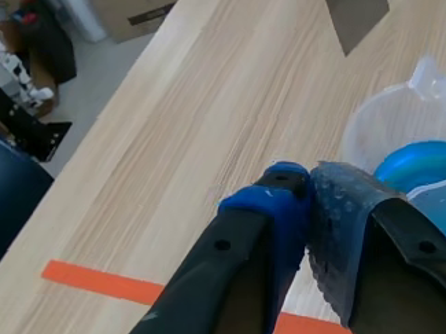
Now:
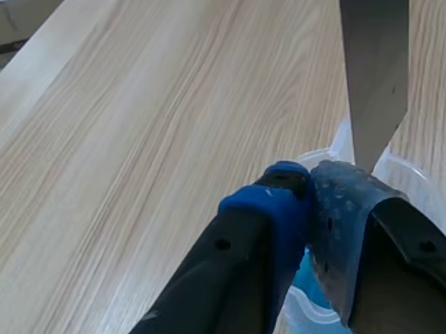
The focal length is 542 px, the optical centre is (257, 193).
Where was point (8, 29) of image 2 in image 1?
[142, 0]
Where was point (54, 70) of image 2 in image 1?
[192, 36]
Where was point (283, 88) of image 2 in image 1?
[383, 36]
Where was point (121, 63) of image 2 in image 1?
[246, 25]
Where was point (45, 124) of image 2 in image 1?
[189, 80]
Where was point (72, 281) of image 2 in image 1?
[216, 196]
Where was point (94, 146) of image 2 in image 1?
[227, 95]
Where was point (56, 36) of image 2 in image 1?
[192, 6]
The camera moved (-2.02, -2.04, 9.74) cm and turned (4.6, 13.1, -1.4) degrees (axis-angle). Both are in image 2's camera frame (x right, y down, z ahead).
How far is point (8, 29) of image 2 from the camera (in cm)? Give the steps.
In image 1: (142, 0)
Lens distortion: small
Without the rotation = (142, 0) rotated by (-4.6, -13.1, 1.4) degrees = (13, 31)
Disparity in x = 13 - 8 = 5 px, too small to triangulate
Depth by eye ≈ 203.1 cm
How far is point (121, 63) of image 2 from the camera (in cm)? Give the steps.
In image 1: (246, 25)
Lens distortion: small
Without the rotation = (246, 25) rotated by (-4.6, -13.1, 1.4) degrees = (124, 66)
Disparity in x = 124 - 121 = 3 px, too small to triangulate
Depth by eye ≈ 54.5 cm
